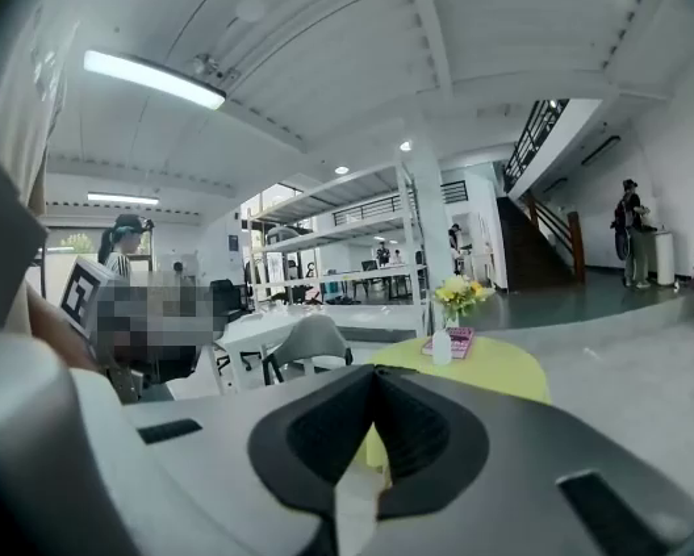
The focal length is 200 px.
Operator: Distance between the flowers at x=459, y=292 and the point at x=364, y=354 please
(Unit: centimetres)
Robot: They're about 174.0 cm apart.
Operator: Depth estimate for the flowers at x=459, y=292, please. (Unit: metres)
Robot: That's 0.545 m.
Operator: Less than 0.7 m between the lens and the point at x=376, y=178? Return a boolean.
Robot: False
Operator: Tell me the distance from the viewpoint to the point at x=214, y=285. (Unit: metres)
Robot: Around 2.662 m.
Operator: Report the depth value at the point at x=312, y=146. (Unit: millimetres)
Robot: Somewhere near 2360 mm.
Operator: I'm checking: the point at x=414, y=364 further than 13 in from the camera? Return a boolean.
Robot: True
